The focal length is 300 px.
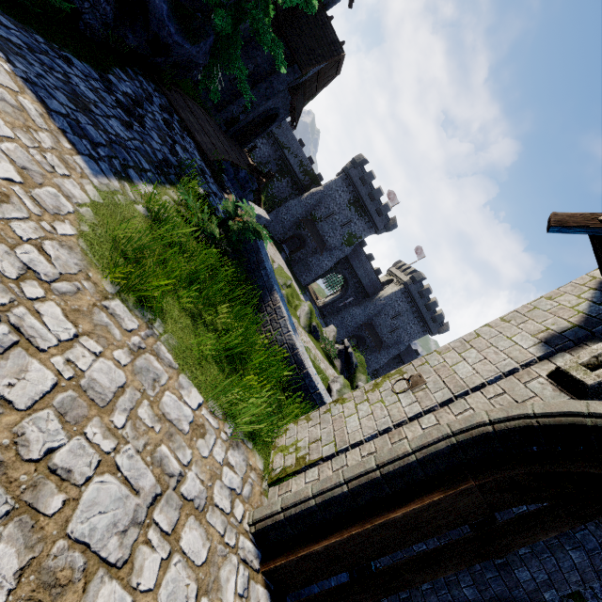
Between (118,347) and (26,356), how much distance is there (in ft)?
2.51

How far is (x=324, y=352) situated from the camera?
66.9 ft

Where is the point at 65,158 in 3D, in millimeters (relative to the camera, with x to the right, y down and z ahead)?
(-2772, -1676, 3541)

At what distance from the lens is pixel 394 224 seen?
44781 mm

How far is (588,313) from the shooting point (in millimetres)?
3283

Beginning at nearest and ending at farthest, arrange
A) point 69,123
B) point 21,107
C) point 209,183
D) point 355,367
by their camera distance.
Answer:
point 21,107 → point 69,123 → point 209,183 → point 355,367

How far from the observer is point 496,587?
4219 millimetres

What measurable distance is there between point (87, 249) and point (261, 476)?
3279 mm

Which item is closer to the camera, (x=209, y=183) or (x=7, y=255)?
(x=7, y=255)

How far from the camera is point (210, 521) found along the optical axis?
2701 mm

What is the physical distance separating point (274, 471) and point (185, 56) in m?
11.2

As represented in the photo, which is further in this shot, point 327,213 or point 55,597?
point 327,213

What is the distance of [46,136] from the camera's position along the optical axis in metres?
3.44

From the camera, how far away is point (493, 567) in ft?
14.1

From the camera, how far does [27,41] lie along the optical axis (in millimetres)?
4949

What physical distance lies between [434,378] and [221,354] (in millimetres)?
2792

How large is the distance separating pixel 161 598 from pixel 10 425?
4.92ft

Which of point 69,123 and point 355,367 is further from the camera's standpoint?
point 355,367

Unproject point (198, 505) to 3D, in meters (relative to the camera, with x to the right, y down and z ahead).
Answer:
(-0.91, 1.82, 2.67)

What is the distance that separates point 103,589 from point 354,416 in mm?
2840

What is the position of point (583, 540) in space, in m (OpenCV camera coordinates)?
(3.77, 3.20, 4.02)

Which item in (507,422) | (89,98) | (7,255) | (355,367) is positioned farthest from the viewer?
(355,367)

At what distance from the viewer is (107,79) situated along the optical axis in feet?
21.4
